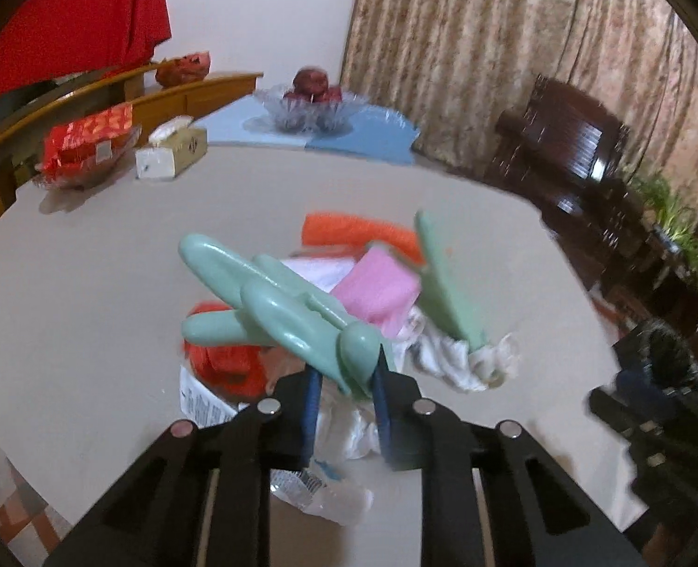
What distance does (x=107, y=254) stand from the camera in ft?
0.812

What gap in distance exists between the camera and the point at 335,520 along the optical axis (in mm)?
123

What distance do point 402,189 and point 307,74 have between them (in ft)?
1.156

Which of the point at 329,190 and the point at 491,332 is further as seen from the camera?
the point at 329,190

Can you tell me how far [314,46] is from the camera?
1.650 meters

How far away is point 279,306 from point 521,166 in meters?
1.541

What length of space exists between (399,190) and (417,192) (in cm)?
3.0

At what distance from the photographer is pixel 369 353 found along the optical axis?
10.0cm

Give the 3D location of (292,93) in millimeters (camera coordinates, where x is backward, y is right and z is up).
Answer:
(-548, -131, 441)

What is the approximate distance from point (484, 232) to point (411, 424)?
0.371 m

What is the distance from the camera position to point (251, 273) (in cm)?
10.4

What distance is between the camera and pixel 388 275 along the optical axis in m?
0.176

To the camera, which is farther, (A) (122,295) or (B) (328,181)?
(B) (328,181)

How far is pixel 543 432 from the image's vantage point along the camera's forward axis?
179mm

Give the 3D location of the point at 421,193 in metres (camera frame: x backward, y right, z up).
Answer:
(-0.426, 0.114, 0.142)

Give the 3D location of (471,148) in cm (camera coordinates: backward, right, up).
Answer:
(-186.7, 93.4, 102.2)

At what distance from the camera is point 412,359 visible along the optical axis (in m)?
0.220

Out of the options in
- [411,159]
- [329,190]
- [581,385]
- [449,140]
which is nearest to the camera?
[581,385]

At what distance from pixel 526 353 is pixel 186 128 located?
1.934 ft

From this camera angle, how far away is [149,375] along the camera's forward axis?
172 millimetres

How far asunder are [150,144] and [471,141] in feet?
6.955

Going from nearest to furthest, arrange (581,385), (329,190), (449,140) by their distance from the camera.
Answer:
(581,385) < (329,190) < (449,140)

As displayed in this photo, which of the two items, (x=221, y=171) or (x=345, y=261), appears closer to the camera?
(x=345, y=261)
